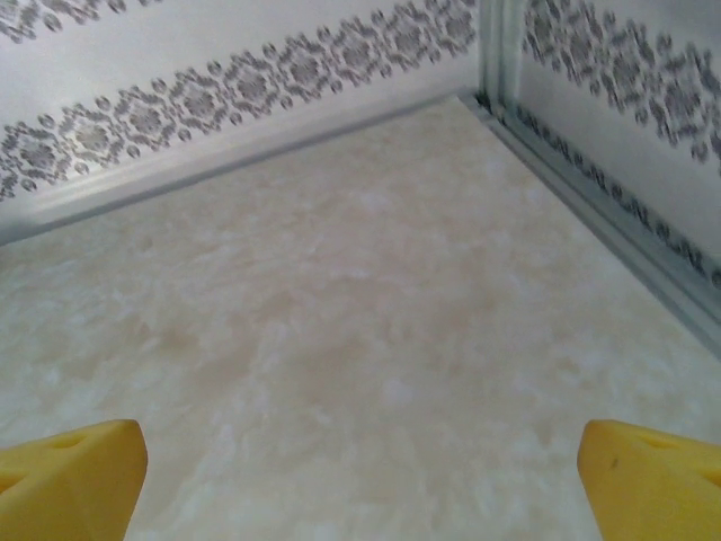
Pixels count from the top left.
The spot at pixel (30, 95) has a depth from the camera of 42.8 centimetres.
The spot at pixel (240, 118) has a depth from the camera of 49.8 centimetres.
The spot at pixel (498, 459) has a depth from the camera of 24.8 centimetres.
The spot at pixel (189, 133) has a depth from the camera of 49.3 centimetres.
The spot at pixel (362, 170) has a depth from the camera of 45.6 centimetres.
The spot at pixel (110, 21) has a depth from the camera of 40.7 centimetres.
